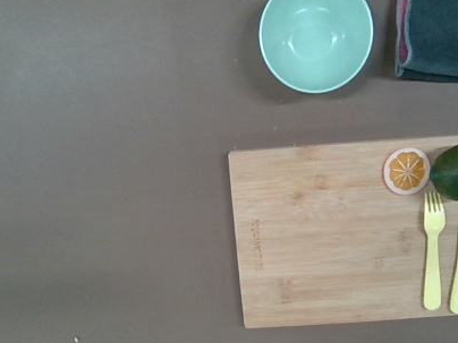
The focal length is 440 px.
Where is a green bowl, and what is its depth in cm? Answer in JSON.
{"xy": [316, 23], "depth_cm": 49.1}
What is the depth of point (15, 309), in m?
0.604
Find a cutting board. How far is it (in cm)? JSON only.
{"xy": [331, 246], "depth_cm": 56.0}
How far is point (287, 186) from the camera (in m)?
0.541
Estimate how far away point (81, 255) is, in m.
0.583
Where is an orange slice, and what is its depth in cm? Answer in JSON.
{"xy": [407, 166], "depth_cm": 52.9}
